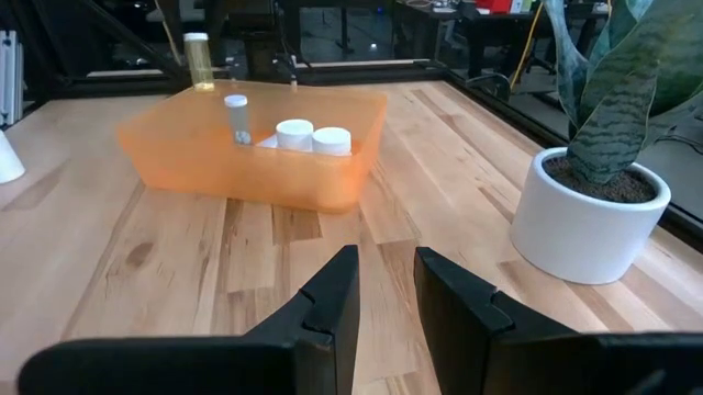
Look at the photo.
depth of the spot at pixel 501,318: 6.3 centimetres.
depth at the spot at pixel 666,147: 258.4 centimetres.
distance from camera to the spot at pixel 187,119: 44.3 centimetres.
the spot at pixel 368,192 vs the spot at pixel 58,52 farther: The spot at pixel 58,52.
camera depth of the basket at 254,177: 33.6 centimetres.
